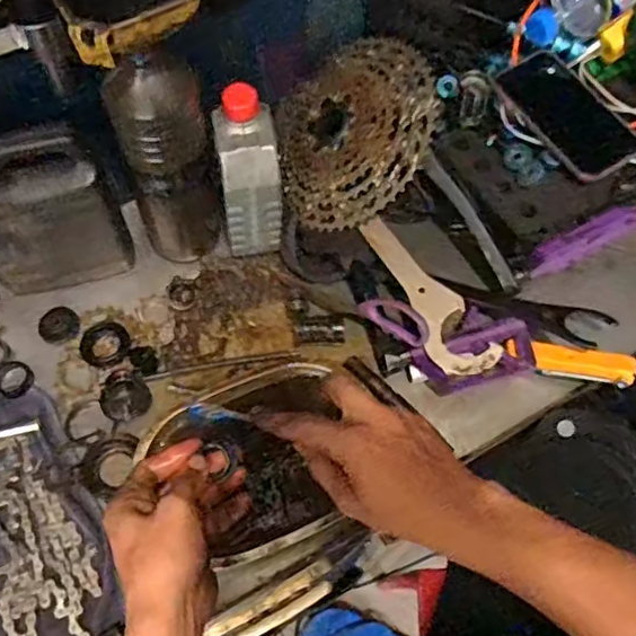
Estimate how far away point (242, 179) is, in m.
0.59
